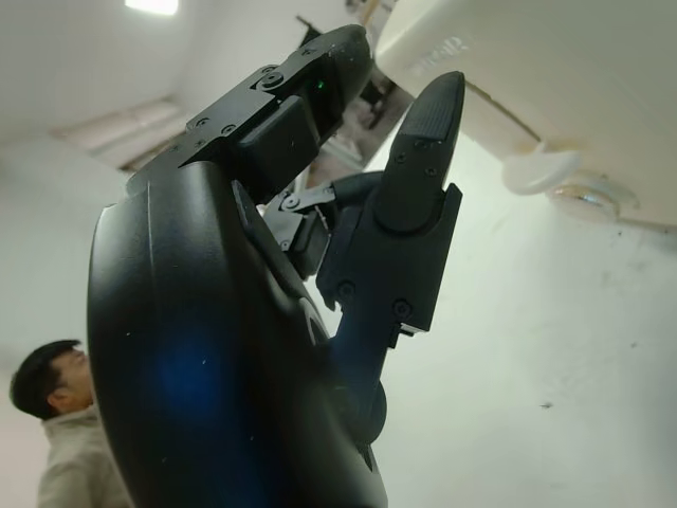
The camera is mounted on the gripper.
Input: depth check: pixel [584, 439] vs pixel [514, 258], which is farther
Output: pixel [514, 258]
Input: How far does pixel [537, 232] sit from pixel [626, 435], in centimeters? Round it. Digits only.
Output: 14
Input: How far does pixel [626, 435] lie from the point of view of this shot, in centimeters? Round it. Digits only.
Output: 15
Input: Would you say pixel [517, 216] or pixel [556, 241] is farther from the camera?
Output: pixel [517, 216]
